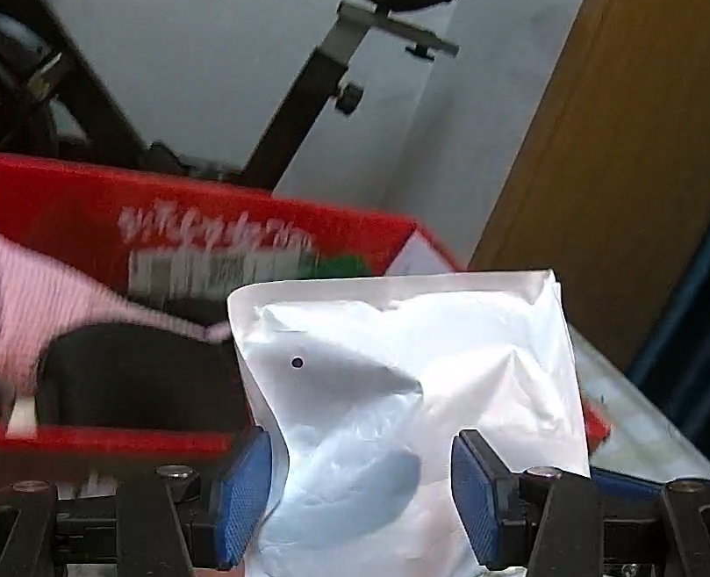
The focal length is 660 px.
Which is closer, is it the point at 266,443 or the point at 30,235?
the point at 266,443

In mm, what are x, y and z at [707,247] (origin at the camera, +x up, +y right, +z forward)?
(59, 509, 850)

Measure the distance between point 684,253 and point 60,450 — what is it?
90.1 centimetres

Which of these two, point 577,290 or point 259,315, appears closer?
point 259,315

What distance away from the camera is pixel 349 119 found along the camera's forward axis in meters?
1.356

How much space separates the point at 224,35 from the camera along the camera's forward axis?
1.231m

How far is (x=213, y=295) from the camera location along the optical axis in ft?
1.454

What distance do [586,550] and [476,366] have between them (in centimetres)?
10.7

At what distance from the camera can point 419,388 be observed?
172mm

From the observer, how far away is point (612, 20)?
0.704 metres

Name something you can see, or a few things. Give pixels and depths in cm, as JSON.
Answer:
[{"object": "exercise bike", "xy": [89, 89], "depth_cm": 98.3}, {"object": "silver pouch", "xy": [416, 387], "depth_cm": 17.1}, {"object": "pink cloth", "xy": [21, 308], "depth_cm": 25.3}]

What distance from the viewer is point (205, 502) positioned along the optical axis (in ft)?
0.328

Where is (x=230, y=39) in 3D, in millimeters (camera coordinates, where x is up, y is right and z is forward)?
(499, -251, 1237)

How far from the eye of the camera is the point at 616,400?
609 mm

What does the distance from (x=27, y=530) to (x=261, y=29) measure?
1291 millimetres

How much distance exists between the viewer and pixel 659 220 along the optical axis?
845 millimetres

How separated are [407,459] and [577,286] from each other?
0.782 meters

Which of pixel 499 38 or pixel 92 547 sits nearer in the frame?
pixel 92 547
